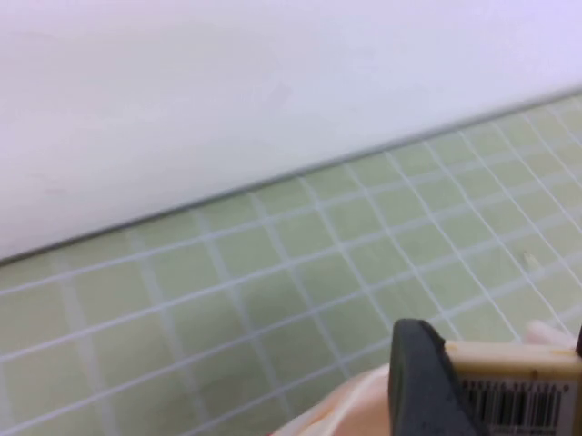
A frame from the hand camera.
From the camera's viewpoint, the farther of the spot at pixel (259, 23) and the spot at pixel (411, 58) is the spot at pixel (411, 58).
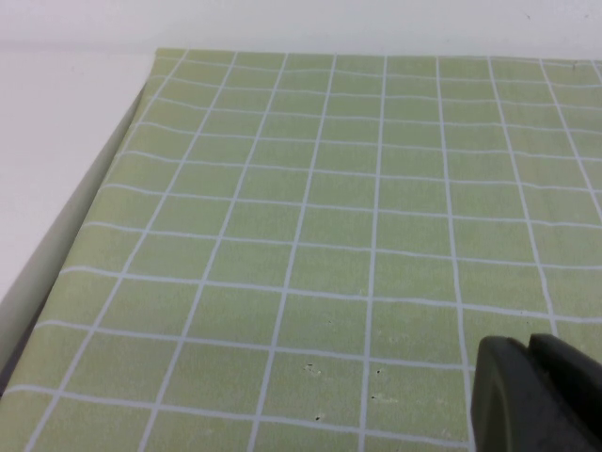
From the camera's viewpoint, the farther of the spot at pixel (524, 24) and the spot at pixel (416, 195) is the spot at pixel (524, 24).
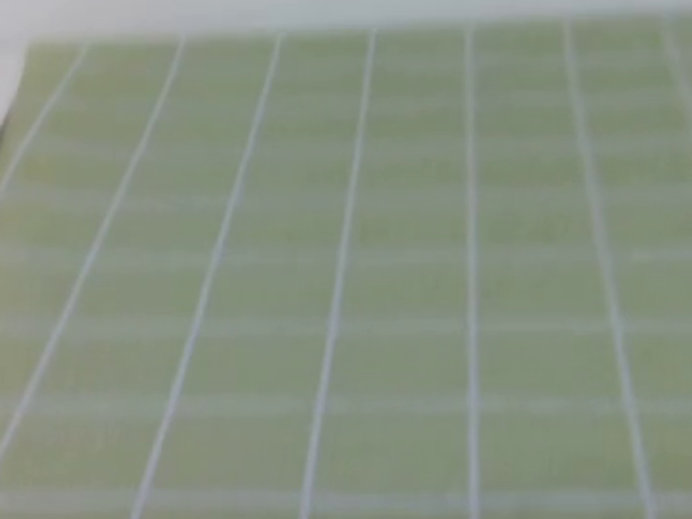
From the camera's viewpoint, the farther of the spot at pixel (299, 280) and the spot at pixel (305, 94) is the spot at pixel (305, 94).
